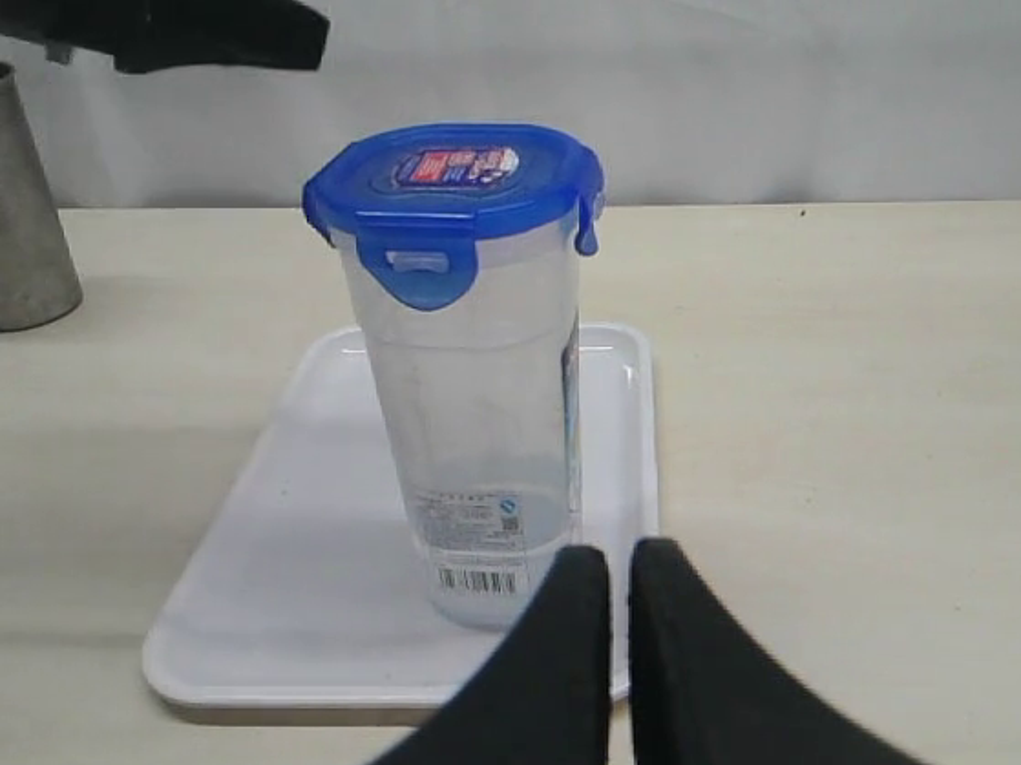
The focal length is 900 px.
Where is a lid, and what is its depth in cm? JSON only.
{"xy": [435, 188], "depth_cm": 24.7}
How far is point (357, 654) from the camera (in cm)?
35.1
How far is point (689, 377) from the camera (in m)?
0.50
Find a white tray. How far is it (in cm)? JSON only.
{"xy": [298, 608], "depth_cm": 37.1}
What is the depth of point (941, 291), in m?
0.57
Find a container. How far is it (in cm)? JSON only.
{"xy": [457, 223], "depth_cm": 23.3}
